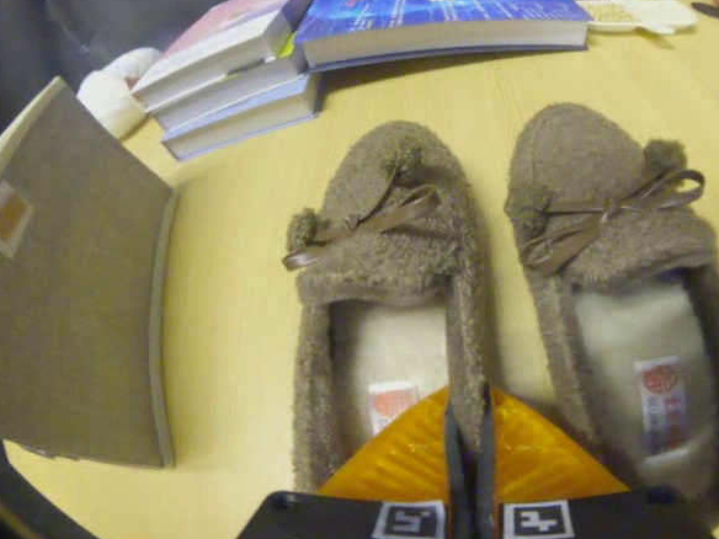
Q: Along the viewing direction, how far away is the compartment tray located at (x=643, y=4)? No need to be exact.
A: Approx. 29 cm.
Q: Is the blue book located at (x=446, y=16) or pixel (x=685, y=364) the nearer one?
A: Pixel (x=685, y=364).
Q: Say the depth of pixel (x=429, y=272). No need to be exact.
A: Approx. 16 cm.
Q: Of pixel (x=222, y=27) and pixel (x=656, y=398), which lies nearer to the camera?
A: Pixel (x=656, y=398).
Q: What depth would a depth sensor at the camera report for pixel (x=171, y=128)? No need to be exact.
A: Approx. 37 cm.
